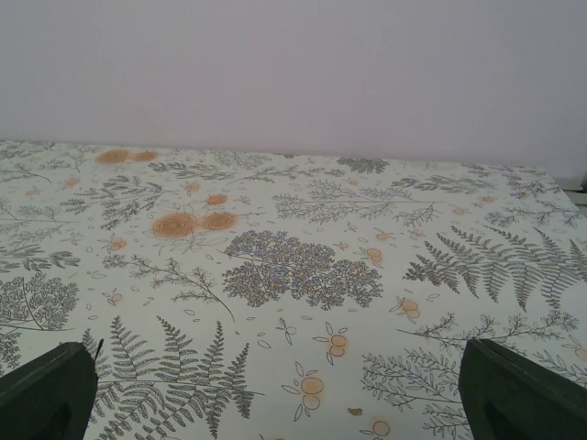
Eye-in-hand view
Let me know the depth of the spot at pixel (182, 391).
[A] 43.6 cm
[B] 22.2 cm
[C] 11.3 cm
B
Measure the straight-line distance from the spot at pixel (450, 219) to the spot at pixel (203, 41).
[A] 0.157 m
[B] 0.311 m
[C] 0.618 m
B
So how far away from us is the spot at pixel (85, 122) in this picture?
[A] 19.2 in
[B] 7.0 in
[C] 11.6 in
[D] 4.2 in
A
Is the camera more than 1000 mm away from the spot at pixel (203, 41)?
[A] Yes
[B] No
B
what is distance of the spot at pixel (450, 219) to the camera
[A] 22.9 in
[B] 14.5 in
B
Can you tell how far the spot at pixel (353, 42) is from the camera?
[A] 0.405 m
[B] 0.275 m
A
